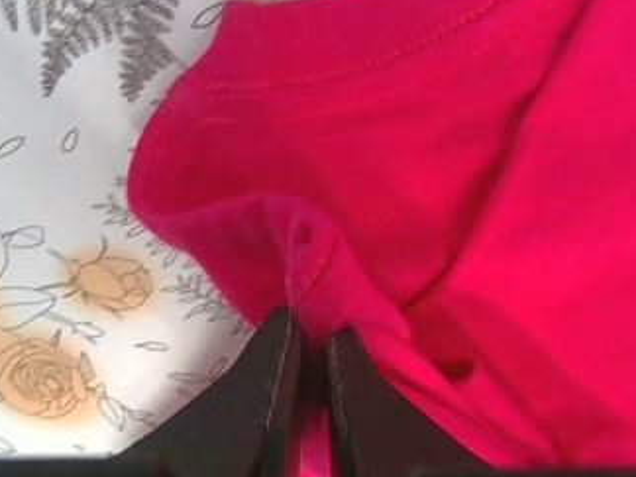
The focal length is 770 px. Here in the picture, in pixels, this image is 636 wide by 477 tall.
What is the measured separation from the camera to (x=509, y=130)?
17.8cm

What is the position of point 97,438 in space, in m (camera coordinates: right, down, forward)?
(-0.064, 0.058, 0.224)

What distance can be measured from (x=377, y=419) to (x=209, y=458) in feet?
0.07

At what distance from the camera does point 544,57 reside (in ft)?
0.56

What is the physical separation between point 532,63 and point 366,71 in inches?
1.48

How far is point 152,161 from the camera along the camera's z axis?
0.593 feet

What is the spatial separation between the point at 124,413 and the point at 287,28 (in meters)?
0.12

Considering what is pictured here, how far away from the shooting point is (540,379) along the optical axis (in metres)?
0.18

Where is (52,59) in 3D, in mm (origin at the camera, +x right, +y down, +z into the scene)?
(-61, -41, 176)

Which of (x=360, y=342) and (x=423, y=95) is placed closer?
(x=360, y=342)

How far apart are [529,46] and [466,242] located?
4.6 cm

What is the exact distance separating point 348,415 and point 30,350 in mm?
144

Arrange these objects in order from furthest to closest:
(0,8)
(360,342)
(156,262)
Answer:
(156,262) → (0,8) → (360,342)

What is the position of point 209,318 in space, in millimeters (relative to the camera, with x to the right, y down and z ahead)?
(-29, 22, 207)

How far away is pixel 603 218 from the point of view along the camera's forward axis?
0.18 m

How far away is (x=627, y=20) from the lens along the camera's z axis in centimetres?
16.7

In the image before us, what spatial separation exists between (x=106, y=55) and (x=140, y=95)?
1.1cm

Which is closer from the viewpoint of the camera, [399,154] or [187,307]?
[399,154]

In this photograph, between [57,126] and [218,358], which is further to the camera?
[218,358]

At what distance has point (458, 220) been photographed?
0.18m

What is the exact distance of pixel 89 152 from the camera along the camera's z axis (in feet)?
0.61

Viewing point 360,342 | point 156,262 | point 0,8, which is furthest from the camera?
point 156,262

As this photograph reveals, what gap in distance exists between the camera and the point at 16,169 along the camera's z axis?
18.7cm
